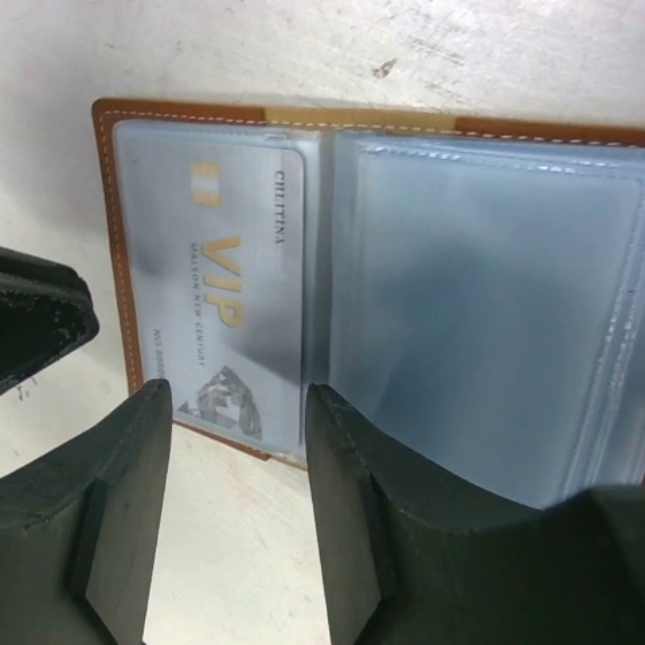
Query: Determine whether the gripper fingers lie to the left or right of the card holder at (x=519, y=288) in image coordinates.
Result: Left.
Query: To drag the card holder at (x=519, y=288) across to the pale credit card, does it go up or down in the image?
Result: Up.
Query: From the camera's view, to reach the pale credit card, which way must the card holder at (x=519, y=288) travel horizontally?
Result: Left.
